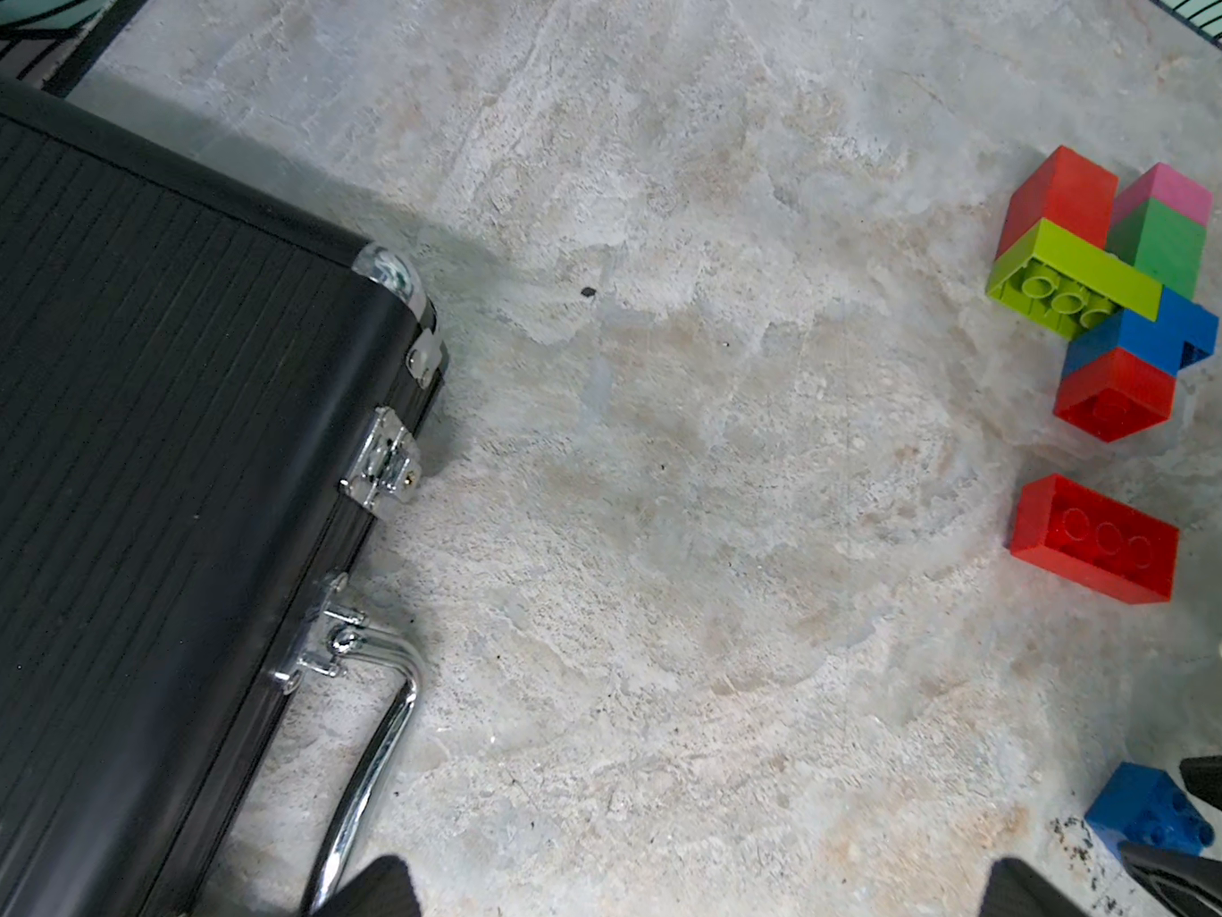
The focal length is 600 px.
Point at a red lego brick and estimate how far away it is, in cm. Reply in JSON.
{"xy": [1080, 533], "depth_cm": 25.5}
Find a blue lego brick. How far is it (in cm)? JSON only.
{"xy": [1140, 811], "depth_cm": 24.0}
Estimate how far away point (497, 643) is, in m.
0.222
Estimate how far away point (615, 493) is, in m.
0.240
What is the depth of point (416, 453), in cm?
21.2
